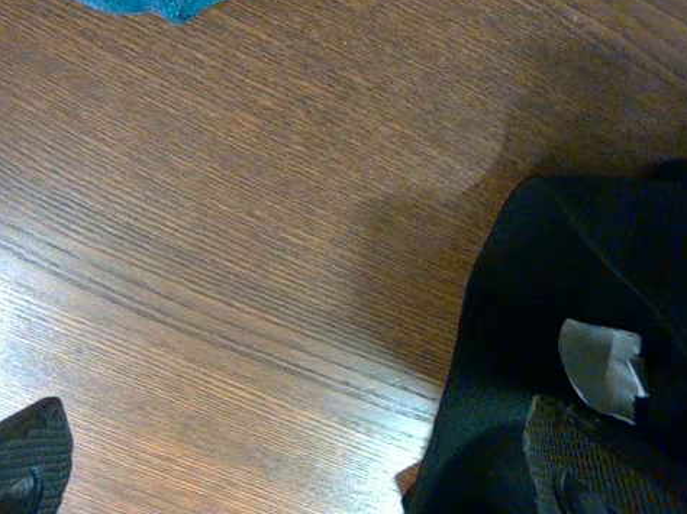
In this image, the black fabric at (x=626, y=254) sits on the gripper's right.
Seen from the wrist camera, the black fabric at (x=626, y=254) sits off the gripper axis vertically, at 0.9 cm up.
The range from the camera to the black fabric at (x=626, y=254) is 14.5 cm.
